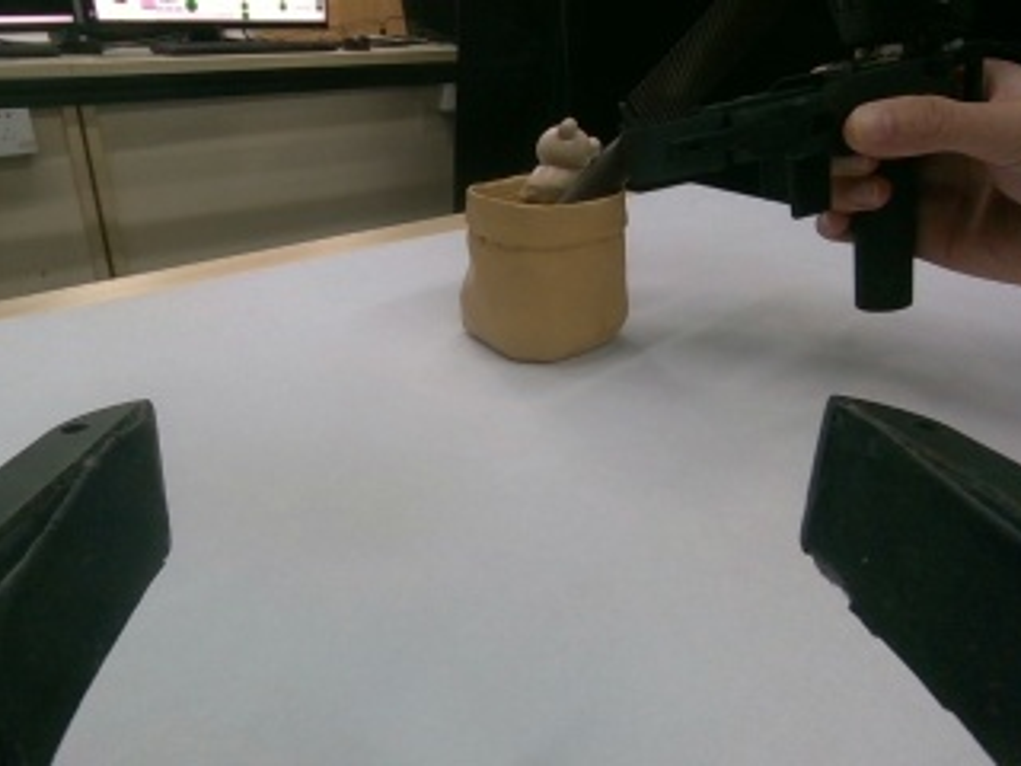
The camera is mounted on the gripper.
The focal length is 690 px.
- Give me the depth of the tan pot. Use m. Reply in plain English.
- The z-distance from the camera to the tan pot is 0.318 metres.
- How wide is the tan pot, for grasping purposes (m)? Reply in plain English.
- The breadth of the tan pot is about 0.074 metres.
